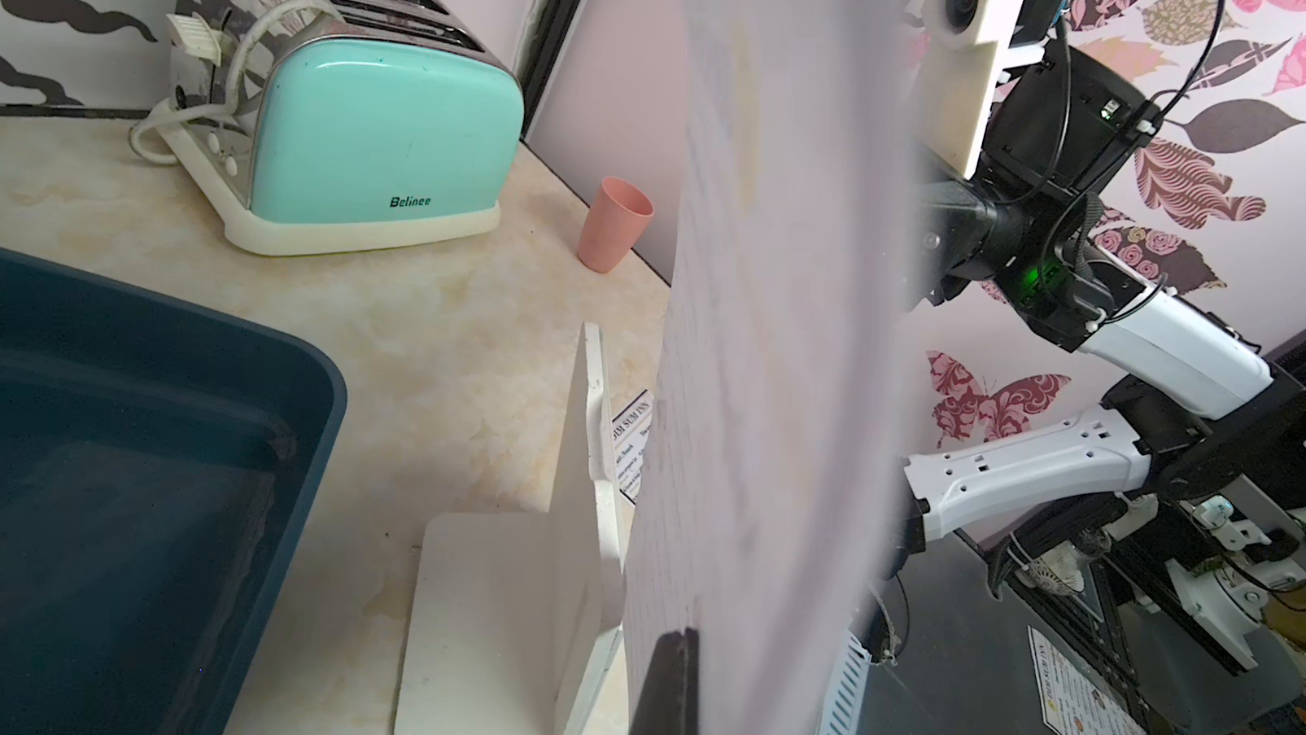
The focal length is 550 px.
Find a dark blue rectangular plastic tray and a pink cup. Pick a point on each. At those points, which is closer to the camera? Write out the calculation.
Dark blue rectangular plastic tray: pixel (122, 425), depth ≈ 33.8 cm
Pink cup: pixel (621, 207), depth ≈ 69.0 cm
Compare the depths: 33.8 < 69.0
Closer to the camera: dark blue rectangular plastic tray
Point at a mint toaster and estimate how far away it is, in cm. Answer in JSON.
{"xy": [360, 154], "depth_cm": 47.2}
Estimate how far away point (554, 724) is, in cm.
34.6
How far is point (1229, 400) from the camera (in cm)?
41.7
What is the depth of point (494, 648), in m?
0.362
